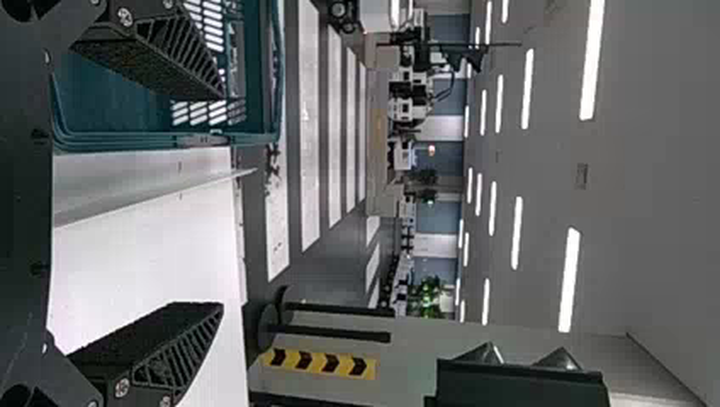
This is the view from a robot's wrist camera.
estimated depth of point (455, 248) - 13.02 meters
depth of point (408, 70) - 8.69 meters
range to point (676, 255) - 2.35 meters
point (316, 387) observed depth - 2.51 meters
distance camera to point (644, 180) - 2.74 meters
distance point (644, 180) to point (408, 70) - 6.72 meters
